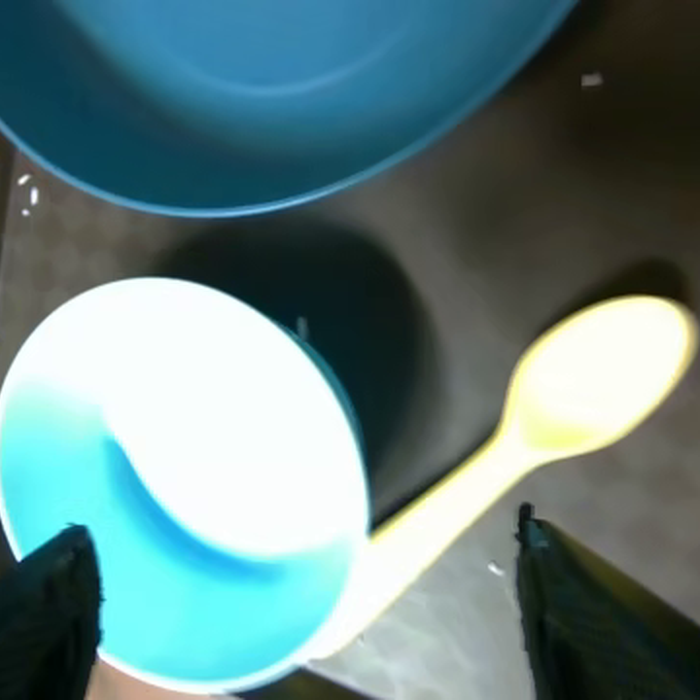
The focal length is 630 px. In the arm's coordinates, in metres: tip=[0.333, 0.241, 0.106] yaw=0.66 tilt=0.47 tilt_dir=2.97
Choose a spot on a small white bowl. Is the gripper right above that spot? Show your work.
Small white bowl: at (175, 489)
Where the gripper would land: (411, 429)
Gap right in the picture ≈ -0.081 m
Gap up in the picture ≈ -0.026 m
Picture right, in the arm's axes = (cos(yaw), sin(yaw)) = (cos(0.66), sin(0.66)) = (0.790, 0.613)
Picture up, in the arm's axes = (-sin(yaw), cos(yaw)) = (-0.613, 0.790)
Move = gap right · picture right + gap up · picture up = -0.081 · (0.790, 0.613) + (-0.026) · (-0.613, 0.790) = (-0.048, -0.070) m
New position = tip + move = (0.333, 0.241) + (-0.048, -0.070) = (0.285, 0.171) m
Distance to move = √((-0.048)² + (-0.070)²) = 0.085 m
Lined up (within 0.02 m)? 0.085 ≥ 0.02, so no
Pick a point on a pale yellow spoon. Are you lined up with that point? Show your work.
Pale yellow spoon: at (574, 397)
Where the gripper would land: (411, 429)
Gap right in the picture ≈ 0.046 m
Gap up in the picture ≈ 0.015 m
Picture right, in the arm's axes = (cos(yaw), sin(yaw)) = (cos(0.66), sin(0.66)) = (0.790, 0.613)
Picture up, in the arm's axes = (-sin(yaw), cos(yaw)) = (-0.613, 0.790)
Move = gap right · picture right + gap up · picture up = 0.046 · (0.790, 0.613) + 0.015 · (-0.613, 0.790) = (0.027, 0.040) m
New position = tip + move = (0.333, 0.241) + (0.027, 0.040) = (0.360, 0.281) m
Distance to move = √(0.027² + 0.040²) = 0.048 m
Lined up (within 0.02 m)? 0.048 ≥ 0.02, so no
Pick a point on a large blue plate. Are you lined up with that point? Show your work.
Large blue plate: at (245, 80)
Where the gripper would land: (411, 429)
Gap right in the picture ≈ -0.055 m
Gap up in the picture ≈ 0.111 m
Picture right, in the arm's axes = (cos(yaw), sin(yaw)) = (cos(0.66), sin(0.66)) = (0.790, 0.613)
Picture up, in the arm's axes = (-sin(yaw), cos(yaw)) = (-0.613, 0.790)
Move = gap right · picture right + gap up · picture up = -0.055 · (0.790, 0.613) + 0.111 · (-0.613, 0.790) = (-0.111, 0.054) m
New position = tip + move = (0.333, 0.241) + (-0.111, 0.054) = (0.222, 0.295) m
Distance to move = √((-0.111)² + 0.054²) = 0.123 m
Lined up (within 0.02 m)? 0.123 ≥ 0.02, so no
